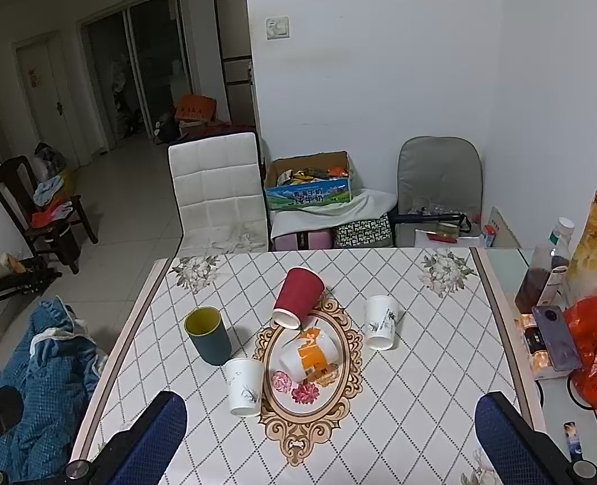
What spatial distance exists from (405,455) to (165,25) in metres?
4.87

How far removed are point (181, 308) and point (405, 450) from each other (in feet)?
1.91

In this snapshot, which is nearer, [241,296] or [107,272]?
[241,296]

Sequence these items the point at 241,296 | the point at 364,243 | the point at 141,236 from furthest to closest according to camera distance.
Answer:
the point at 141,236, the point at 364,243, the point at 241,296

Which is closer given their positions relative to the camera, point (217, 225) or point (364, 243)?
point (364, 243)

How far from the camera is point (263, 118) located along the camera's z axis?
1.47 metres

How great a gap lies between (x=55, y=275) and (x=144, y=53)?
3223mm

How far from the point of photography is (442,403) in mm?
526

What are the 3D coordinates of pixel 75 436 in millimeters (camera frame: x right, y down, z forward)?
(-765, 597, 846)

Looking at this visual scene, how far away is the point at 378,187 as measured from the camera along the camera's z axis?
5.183 feet

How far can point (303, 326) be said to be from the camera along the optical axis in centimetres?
70.8

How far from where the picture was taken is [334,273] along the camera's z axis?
0.83m

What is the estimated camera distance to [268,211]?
1.57 m

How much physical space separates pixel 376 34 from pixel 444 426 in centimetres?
134.0

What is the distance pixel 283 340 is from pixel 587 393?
63.7 centimetres

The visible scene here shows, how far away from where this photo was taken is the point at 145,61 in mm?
3904

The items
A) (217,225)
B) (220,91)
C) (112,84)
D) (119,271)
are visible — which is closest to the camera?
(217,225)

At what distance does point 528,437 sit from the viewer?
68mm

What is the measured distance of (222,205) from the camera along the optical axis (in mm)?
1528

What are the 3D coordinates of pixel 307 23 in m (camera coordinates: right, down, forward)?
(0.015, -0.877, 1.185)

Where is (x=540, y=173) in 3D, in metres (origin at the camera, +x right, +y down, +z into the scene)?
(0.772, -0.256, 0.918)

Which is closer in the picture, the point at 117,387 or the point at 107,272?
the point at 117,387

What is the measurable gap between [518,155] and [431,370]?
3.042ft
